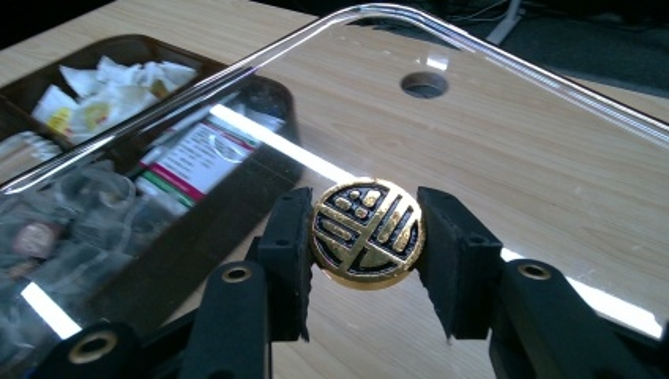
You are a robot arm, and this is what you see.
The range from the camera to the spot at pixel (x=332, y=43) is 0.433m.
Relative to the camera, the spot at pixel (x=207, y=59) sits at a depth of 0.304m.
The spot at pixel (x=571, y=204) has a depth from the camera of 0.255m.
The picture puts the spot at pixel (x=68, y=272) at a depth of 0.183m.
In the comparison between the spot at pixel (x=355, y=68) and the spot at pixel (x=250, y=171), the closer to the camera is the spot at pixel (x=250, y=171).
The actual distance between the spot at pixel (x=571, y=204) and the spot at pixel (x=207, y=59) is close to 0.321m.
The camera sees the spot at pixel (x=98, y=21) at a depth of 0.530m.
